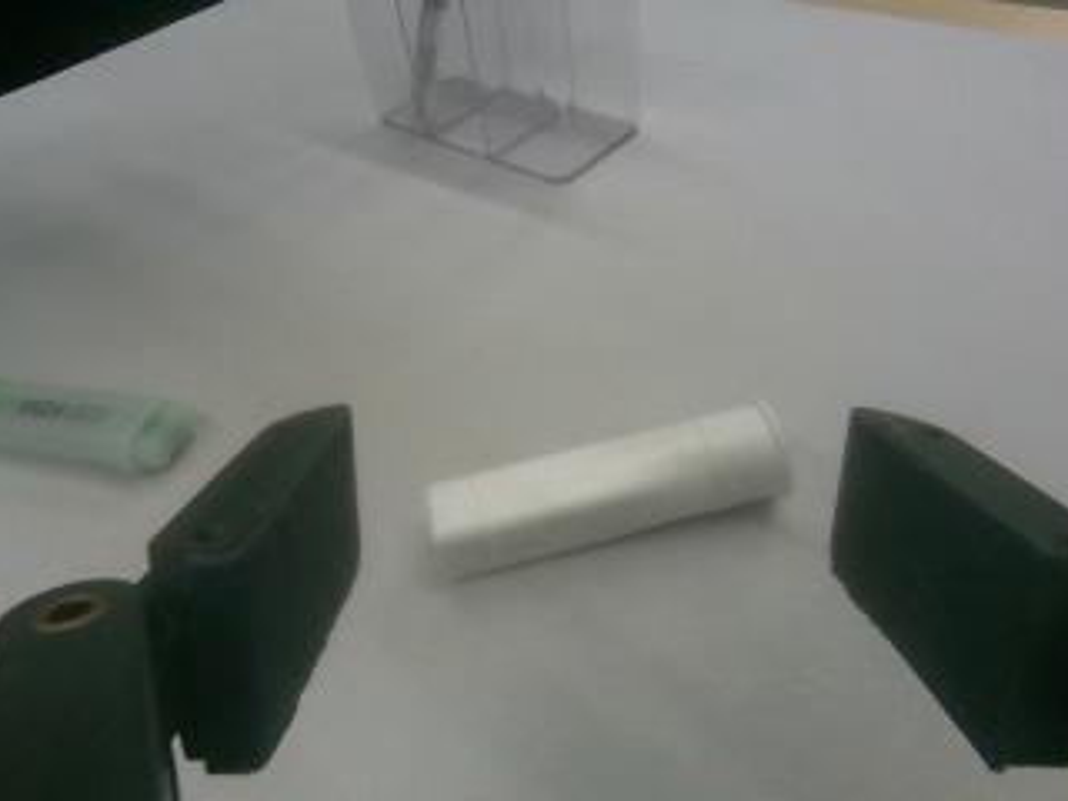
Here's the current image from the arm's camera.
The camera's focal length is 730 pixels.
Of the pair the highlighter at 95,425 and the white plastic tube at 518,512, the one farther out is the highlighter.
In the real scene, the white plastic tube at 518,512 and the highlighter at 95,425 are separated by 14 cm, point to point.
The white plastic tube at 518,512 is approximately 2 cm in width.
